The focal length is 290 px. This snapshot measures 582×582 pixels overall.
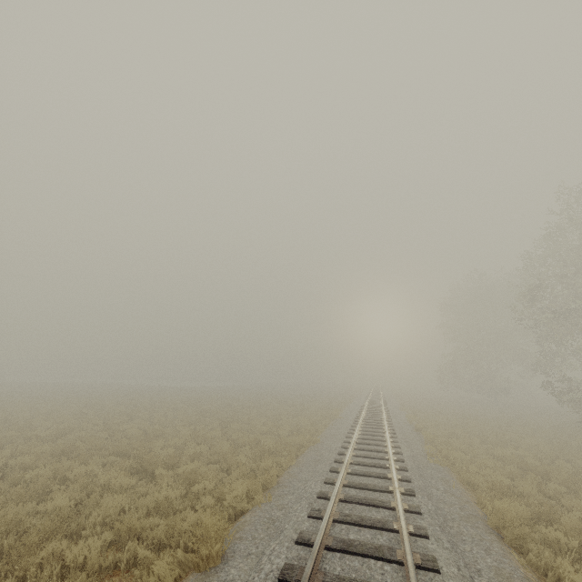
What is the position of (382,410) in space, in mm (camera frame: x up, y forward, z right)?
(-10312, 25094, 7881)

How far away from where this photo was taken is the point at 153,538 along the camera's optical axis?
630cm

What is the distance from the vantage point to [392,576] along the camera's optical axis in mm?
4738

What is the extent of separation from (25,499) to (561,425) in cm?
3201

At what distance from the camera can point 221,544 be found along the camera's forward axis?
5328 mm

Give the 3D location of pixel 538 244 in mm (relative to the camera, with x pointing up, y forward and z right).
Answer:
(3699, 22984, 19573)

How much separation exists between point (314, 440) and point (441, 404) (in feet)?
94.5

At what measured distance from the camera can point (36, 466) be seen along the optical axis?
32.9ft

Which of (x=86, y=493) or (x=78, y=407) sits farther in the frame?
(x=78, y=407)

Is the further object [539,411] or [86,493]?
[539,411]

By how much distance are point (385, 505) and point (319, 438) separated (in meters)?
7.25

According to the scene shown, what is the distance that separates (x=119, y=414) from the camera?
66.9 feet

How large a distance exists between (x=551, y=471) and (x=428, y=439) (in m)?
4.82

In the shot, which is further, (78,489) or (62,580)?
(78,489)

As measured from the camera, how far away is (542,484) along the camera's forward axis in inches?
409

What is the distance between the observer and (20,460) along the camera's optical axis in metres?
9.73

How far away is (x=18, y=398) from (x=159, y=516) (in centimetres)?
3007

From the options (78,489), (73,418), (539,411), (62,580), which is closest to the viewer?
(62,580)

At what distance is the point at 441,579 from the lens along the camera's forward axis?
4.70 metres

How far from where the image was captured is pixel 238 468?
10.6 meters

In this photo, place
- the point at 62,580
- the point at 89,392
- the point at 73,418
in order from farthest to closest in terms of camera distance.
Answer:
1. the point at 89,392
2. the point at 73,418
3. the point at 62,580
